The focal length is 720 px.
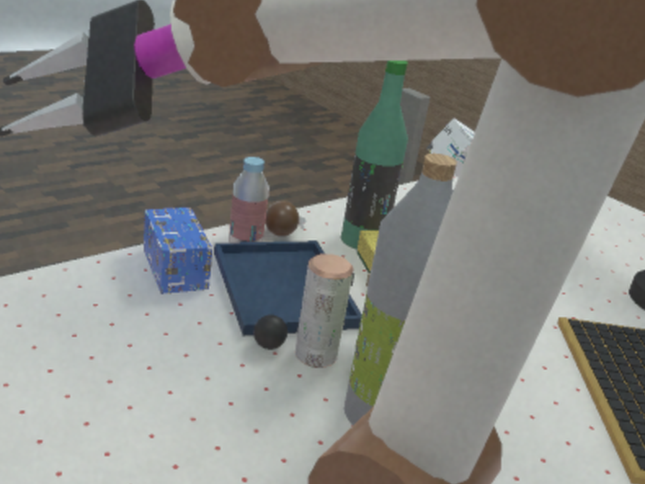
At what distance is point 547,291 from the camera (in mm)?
427

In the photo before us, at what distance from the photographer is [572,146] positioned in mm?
373

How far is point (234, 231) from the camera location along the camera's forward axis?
110.6 cm

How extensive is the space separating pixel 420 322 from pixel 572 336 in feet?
2.007

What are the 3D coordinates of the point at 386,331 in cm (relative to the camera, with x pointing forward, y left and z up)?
(73.0, -6.4, -8.9)

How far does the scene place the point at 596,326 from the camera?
1032mm

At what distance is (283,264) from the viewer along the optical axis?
1084 millimetres

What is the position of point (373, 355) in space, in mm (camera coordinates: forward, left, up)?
(751, -52, -117)

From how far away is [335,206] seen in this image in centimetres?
129.7

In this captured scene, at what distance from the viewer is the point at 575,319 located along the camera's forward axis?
1044 mm

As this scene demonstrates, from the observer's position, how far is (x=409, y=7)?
1.430 ft

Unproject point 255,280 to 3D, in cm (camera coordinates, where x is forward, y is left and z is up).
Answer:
(103.2, 9.6, -5.5)

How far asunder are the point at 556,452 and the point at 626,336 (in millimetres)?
284

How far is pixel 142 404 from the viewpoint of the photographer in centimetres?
78.0

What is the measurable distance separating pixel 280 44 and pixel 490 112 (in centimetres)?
22.8
